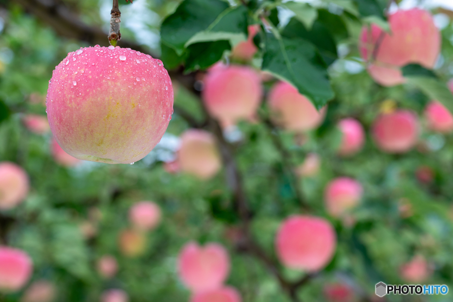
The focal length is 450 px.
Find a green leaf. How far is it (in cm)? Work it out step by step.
Position in the image: (298, 67)
Edge pixels: (266, 37), (332, 97)
Span in pixels = √((332 − 266)² + (97 − 37)²) = 89 px
Actual span ≈ 6.9 cm
Distance = focal length × actual span / span in pixels = 450 × 6.9 / 89 = 34.9 cm
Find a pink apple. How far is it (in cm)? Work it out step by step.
Position in the image: (109, 104)
Edge pixels: (47, 108), (172, 99)
Span in pixels = √((172 − 47)² + (108 − 99)²) = 125 px
Actual span ≈ 8.7 cm
Distance = focal length × actual span / span in pixels = 450 × 8.7 / 125 = 31.3 cm
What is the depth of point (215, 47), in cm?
36.4
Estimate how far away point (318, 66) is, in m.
0.361
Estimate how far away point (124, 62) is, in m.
0.317
